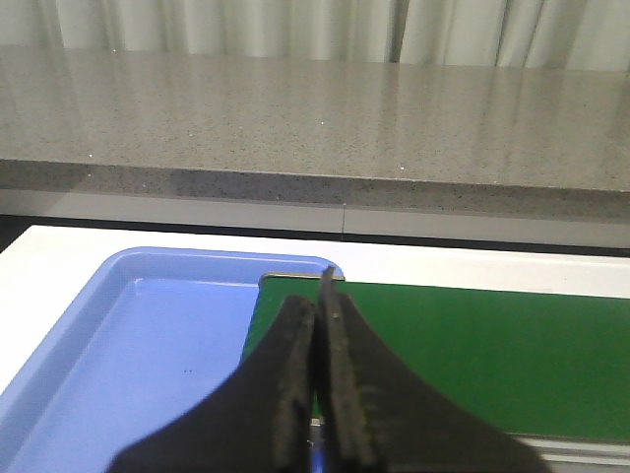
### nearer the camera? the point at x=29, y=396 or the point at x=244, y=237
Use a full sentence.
Of the point at x=29, y=396 and the point at x=244, y=237, the shallower in depth is the point at x=29, y=396.

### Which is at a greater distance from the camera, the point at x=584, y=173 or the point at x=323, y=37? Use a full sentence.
Of the point at x=584, y=173 and the point at x=323, y=37, the more distant from the viewpoint is the point at x=323, y=37.

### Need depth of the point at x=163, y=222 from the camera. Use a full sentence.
The range from the camera to the point at x=163, y=222 is 636 mm.

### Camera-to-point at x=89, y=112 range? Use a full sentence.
The point at x=89, y=112 has a depth from the camera of 746 mm.

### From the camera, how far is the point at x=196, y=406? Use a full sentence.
The z-distance from the camera to the point at x=196, y=406 is 71 mm.

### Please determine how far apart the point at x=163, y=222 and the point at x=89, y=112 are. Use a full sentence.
The point at x=163, y=222 and the point at x=89, y=112 are 248 mm apart.

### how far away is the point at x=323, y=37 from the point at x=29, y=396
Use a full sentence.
The direct distance between the point at x=29, y=396 and the point at x=323, y=37 works out to 882 mm.

